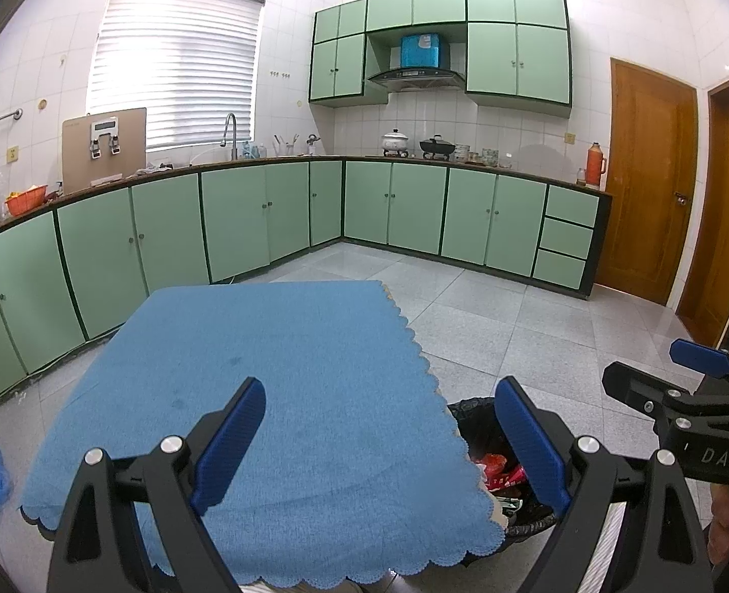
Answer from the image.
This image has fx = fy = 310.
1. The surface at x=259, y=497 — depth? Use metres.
0.240 metres.
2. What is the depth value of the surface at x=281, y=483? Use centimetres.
25.7 centimetres.
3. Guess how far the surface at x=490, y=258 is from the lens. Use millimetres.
2169 millimetres.
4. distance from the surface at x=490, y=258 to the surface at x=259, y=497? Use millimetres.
2239 millimetres.
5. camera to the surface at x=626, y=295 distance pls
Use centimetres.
195.9 centimetres.
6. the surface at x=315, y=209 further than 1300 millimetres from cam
Yep.
